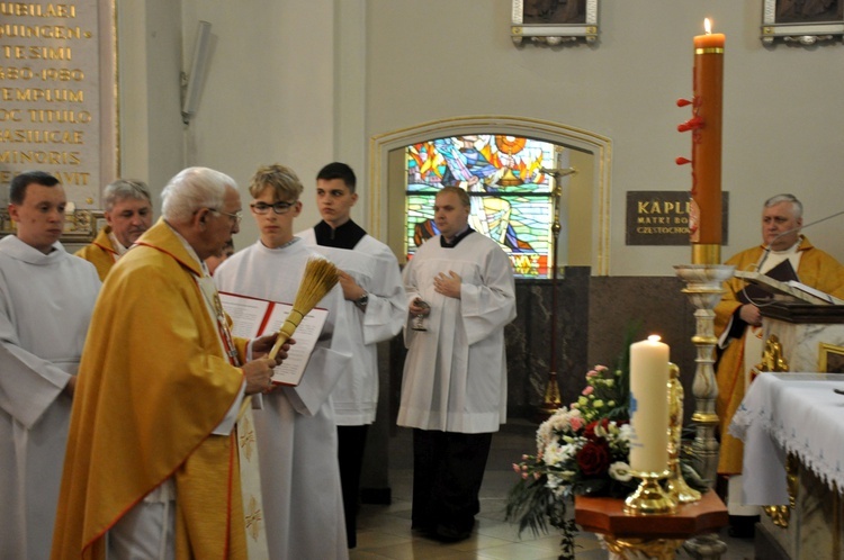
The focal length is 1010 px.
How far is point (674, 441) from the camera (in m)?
2.63
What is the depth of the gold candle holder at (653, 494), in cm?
243.2
